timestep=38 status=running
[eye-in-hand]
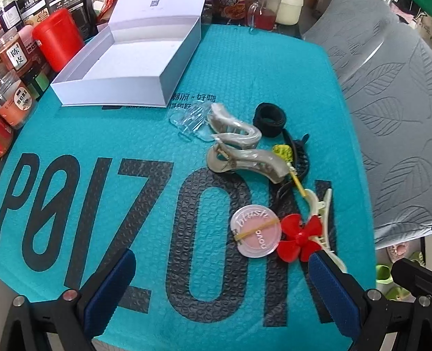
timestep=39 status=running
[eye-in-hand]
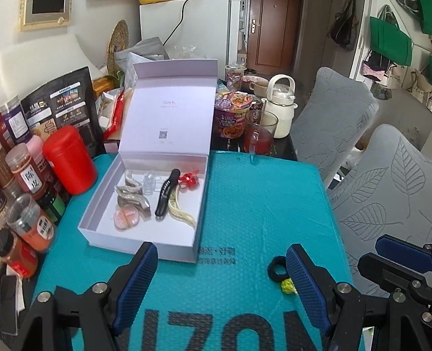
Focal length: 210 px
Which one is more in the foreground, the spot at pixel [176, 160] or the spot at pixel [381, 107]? Pretty sure it's the spot at pixel [176, 160].
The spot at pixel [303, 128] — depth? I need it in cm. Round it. That's 89 cm.
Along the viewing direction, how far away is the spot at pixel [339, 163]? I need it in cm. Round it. I'd say 67 cm.
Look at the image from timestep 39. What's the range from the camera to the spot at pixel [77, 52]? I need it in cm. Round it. Roughly 53 cm from the viewpoint.
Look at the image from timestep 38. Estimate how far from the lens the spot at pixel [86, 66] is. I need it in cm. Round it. Its depth is about 34 cm.
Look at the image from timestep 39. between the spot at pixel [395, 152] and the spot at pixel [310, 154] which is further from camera Farther: the spot at pixel [310, 154]
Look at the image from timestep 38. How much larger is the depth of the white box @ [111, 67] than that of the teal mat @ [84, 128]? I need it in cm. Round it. The white box @ [111, 67] is 7 cm farther back.
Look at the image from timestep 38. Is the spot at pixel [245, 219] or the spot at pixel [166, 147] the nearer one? The spot at pixel [245, 219] is closer to the camera.
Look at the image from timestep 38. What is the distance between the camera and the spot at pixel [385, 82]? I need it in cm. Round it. 31 cm.
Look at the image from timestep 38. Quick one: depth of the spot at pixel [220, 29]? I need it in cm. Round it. About 40 cm.
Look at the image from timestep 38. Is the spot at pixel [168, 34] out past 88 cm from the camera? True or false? False.
